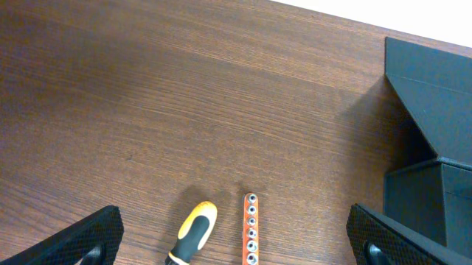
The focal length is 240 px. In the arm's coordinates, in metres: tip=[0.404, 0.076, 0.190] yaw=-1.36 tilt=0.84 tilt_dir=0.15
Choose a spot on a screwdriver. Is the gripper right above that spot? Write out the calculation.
Screwdriver: pixel (199, 224)
Where the gripper would land: (223, 224)
Offset right in the image ≈ -0.025 m
Offset up in the image ≈ 0.000 m
Image right, in the arm's axes = (cos(yaw), sin(yaw)) = (cos(-1.36), sin(-1.36)) = (0.209, -0.978)
Image up, in the arm's axes = (-sin(yaw), cos(yaw)) = (0.978, 0.209)
Move = offset right × image right + offset up × image up = -0.025 × (0.209, -0.978) + 0.000 × (0.978, 0.209) = (-0.005, 0.024) m
New position = tip + move = (0.404, 0.076) + (-0.005, 0.024) = (0.399, 0.100) m
Distance to move = √((-0.005)² + 0.024²) = 0.025 m
Lined up (within 0.02 m)? 0.025 ≥ 0.02, so no
